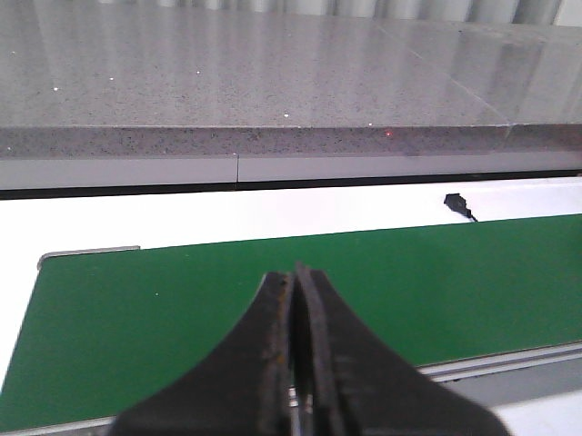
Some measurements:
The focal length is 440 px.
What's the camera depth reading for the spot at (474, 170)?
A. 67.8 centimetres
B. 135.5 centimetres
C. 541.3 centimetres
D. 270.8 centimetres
A
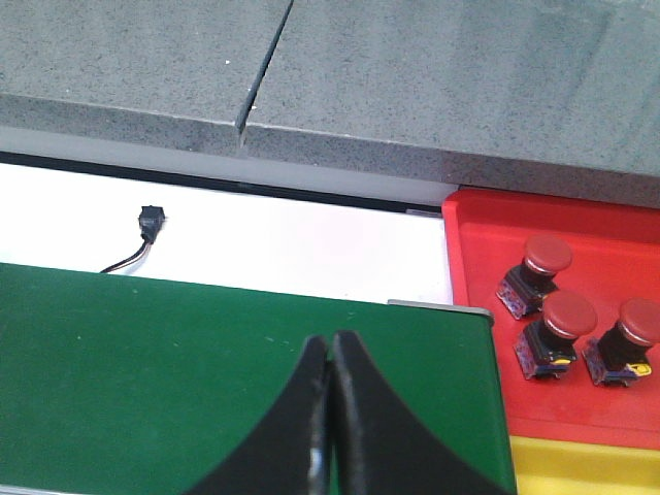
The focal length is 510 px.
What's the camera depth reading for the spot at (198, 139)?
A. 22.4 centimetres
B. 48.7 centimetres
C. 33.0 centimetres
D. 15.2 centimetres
B
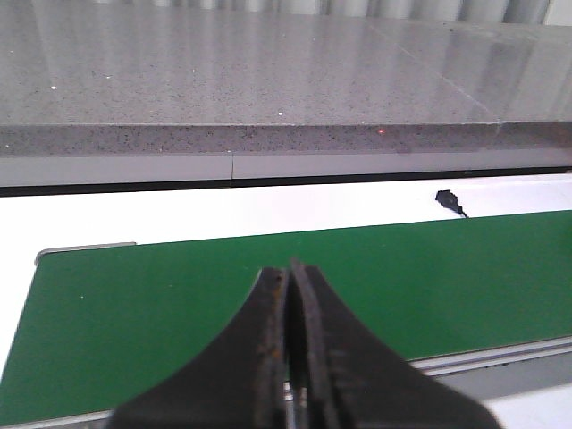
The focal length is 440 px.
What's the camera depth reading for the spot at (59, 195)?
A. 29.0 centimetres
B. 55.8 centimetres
B
